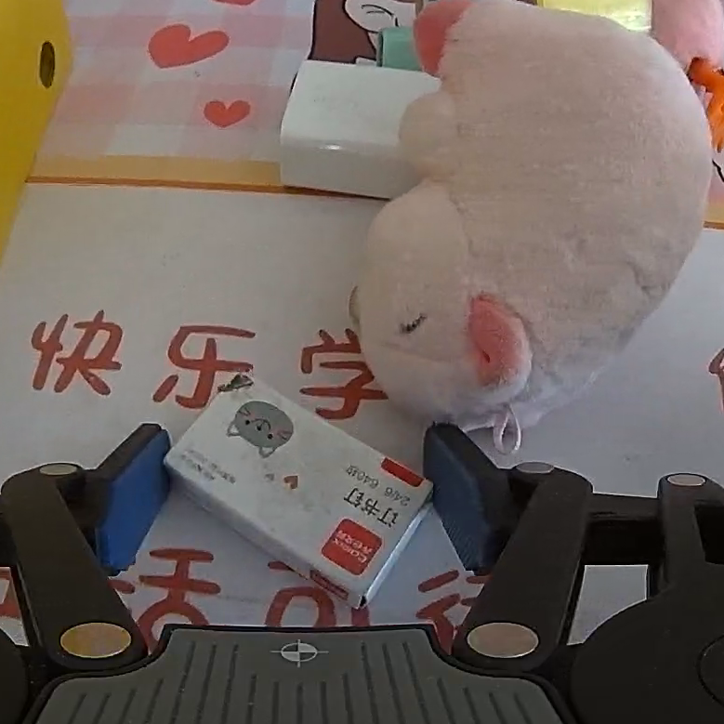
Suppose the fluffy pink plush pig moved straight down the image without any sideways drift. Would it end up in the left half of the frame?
no
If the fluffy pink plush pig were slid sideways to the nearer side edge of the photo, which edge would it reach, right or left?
right
